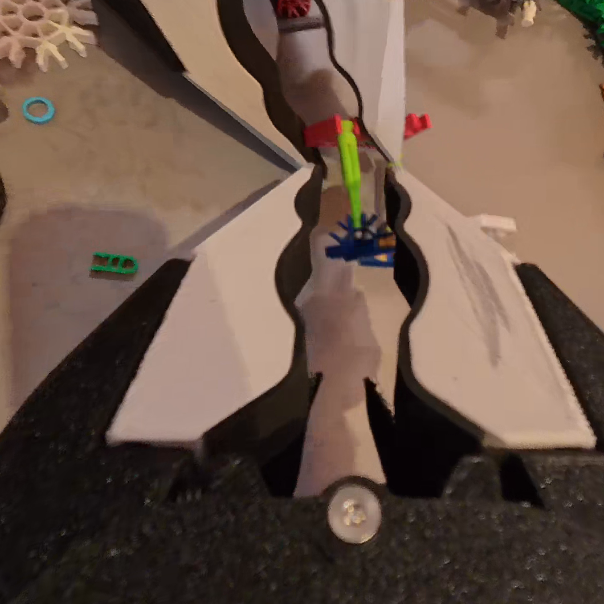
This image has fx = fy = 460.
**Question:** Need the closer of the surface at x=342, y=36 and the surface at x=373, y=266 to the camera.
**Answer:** the surface at x=342, y=36

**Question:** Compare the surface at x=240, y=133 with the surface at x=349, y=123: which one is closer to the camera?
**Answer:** the surface at x=349, y=123

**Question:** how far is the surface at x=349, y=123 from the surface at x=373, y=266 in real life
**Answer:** 0.058m

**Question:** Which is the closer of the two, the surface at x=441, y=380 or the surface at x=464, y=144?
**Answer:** the surface at x=441, y=380

